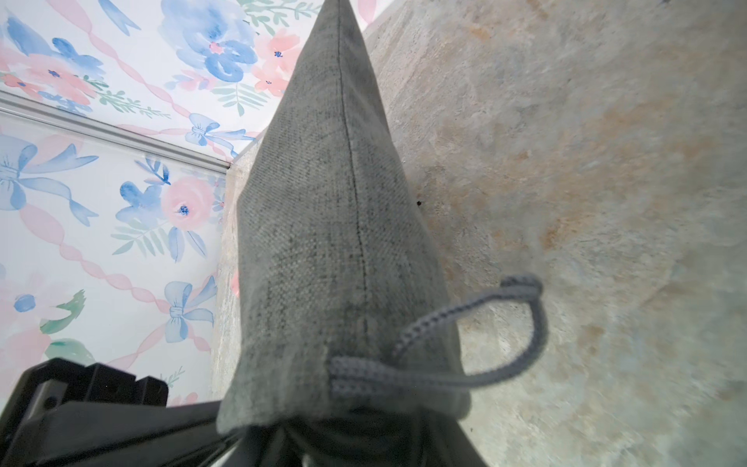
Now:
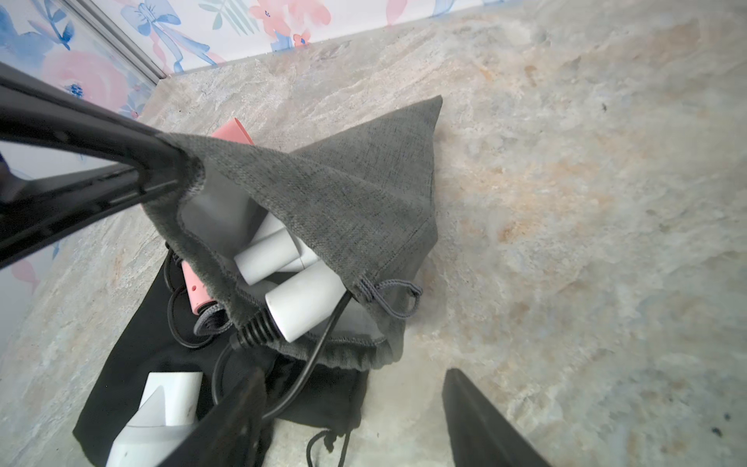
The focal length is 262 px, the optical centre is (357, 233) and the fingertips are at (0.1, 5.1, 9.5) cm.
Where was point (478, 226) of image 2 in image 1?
[513, 236]
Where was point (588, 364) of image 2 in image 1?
[713, 404]
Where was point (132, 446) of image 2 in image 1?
out of view
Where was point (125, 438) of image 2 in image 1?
out of view
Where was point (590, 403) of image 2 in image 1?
[729, 462]
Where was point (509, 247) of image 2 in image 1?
[559, 254]
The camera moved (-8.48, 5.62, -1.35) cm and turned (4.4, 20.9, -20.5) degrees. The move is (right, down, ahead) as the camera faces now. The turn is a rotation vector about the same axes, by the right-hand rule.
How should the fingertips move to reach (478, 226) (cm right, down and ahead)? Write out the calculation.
Same point in image 1: (513, 236)
Lens distortion: small
Corrected for the turn = (513, 236) rotated by (-4.4, -20.9, 20.5) degrees = (393, 287)
Shift in x = 393 − 478 = -85 px
Pixels from centre = 393 − 357 = 36 px
Depth = (focal length × move right − pixels from centre × move ahead) ÷ shift = (262 × (-8.48) − 36 × (-1.35)) ÷ (-85) = (-2221.76 − (-48.6)) ÷ (-85) = -2173.16 ÷ (-85) = 25.6 cm
Right of the camera = (x − centre x) × depth ÷ focal length = (478 − 357) × 25.6 ÷ 262 = 11.8 cm
Down from the camera = (y − centre y) × depth ÷ focal length = (226 − 233) × 25.6 ÷ 262 = -0.7 cm
Offset = (right, down, depth) − fingertips = (11.8, -0.7, 25.6) − (0.1, 5.1, 9.5) = (11.7, -5.8, 16.1) cm
If I closed now, would that point be between the fingertips? no
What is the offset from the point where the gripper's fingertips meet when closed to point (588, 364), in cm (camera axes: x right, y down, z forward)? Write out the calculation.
Same point in image 1: (713, 404)
Lens distortion: small
Corrected for the turn = (713, 404) rotated by (-4.4, -20.9, 20.5) degrees = (480, 456)
Shift in x = 480 − 588 = -108 px
Pixels from centre = 480 − 357 = 123 px
Depth = (focal length × move right − pixels from centre × move ahead) ÷ shift = (262 × (-8.48) − 123 × (-1.35)) ÷ (-108) = (-2221.76 − (-166.05)) ÷ (-108) = -2055.71 ÷ (-108) = 19.0 cm
Right of the camera ≈ 16.8 cm
Down from the camera ≈ 8.9 cm
Offset = (right, down, depth) − fingertips = (16.8, 8.9, 19.0) − (0.1, 5.1, 9.5) = (16.7, 3.8, 9.5) cm
If I closed now, would that point be between the fingertips? no
